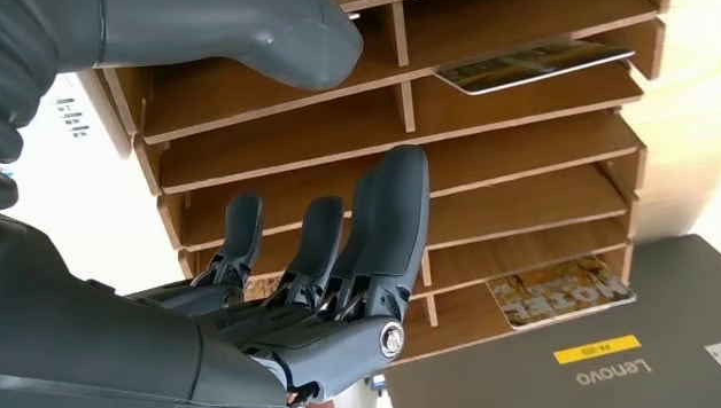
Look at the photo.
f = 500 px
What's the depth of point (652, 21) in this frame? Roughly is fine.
The estimated depth of point (652, 21) from the camera is 189mm.

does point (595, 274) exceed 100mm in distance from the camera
yes

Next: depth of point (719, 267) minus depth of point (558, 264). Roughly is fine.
From the camera, point (719, 267) is more distant than point (558, 264) by 230mm.

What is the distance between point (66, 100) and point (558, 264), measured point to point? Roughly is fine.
From point (66, 100) to point (558, 264) it is 234mm.

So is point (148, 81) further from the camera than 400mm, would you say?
no

